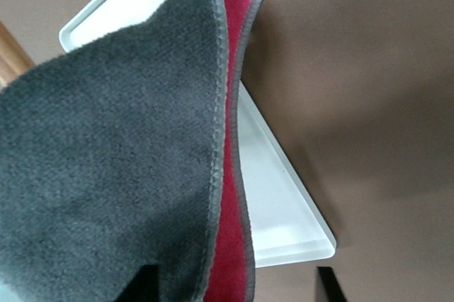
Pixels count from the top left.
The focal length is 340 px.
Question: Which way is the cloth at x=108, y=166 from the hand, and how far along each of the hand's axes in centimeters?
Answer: 5.0 centimetres left, 5.8 centimetres up and 2.3 centimetres back

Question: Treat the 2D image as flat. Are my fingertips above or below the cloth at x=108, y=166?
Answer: below

